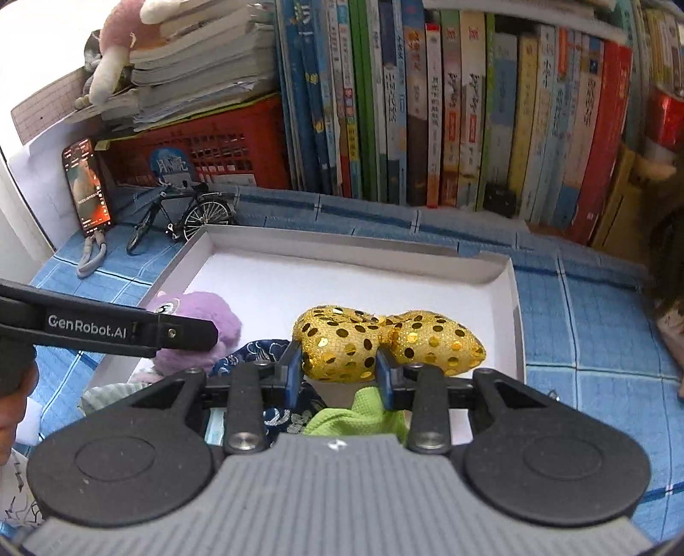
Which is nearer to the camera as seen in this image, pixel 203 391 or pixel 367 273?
pixel 203 391

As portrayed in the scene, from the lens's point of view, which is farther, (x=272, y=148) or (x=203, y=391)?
(x=272, y=148)

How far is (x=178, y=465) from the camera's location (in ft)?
0.147

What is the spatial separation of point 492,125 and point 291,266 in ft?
0.841

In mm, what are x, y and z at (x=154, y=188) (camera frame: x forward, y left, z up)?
(427, 290, 133)

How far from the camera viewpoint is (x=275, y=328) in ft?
0.830

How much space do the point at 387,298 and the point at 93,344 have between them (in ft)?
0.710

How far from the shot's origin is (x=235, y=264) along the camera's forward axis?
31.1 cm

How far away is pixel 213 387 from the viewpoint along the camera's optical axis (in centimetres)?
8.4

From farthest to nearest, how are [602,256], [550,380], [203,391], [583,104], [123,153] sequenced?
[123,153], [602,256], [583,104], [550,380], [203,391]

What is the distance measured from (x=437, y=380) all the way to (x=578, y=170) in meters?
0.323

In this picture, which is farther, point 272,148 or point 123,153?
point 123,153

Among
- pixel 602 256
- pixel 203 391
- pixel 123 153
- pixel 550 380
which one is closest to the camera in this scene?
pixel 203 391

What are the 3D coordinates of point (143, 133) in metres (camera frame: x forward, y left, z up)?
(0.346, 0.268, 0.192)

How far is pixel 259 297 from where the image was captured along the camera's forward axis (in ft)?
0.915

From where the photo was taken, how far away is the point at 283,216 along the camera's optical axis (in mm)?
357

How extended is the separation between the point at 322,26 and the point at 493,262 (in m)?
0.267

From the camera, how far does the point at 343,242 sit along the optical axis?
283mm

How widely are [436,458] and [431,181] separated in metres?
0.340

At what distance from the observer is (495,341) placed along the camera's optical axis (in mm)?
217

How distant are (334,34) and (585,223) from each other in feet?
1.092

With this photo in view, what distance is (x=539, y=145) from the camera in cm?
27.4

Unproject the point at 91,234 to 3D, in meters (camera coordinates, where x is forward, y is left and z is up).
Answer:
(0.415, 0.417, 0.066)
